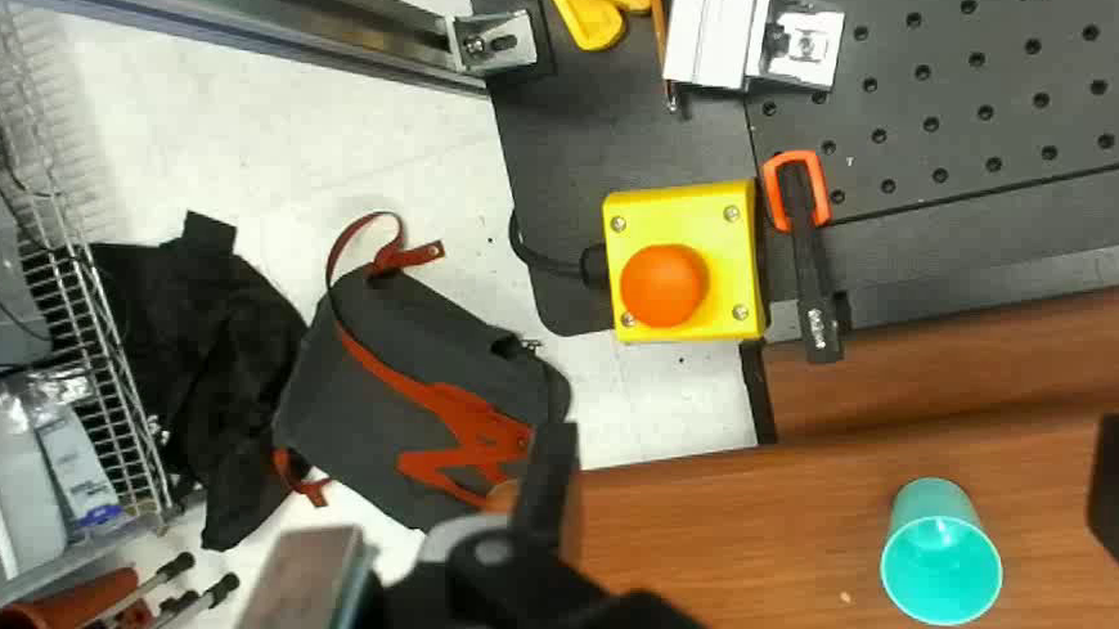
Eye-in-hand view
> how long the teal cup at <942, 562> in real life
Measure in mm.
Approx. 69 mm
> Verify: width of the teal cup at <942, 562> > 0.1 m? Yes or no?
No
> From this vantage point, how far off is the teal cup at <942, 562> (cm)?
Approx. 41.0 cm
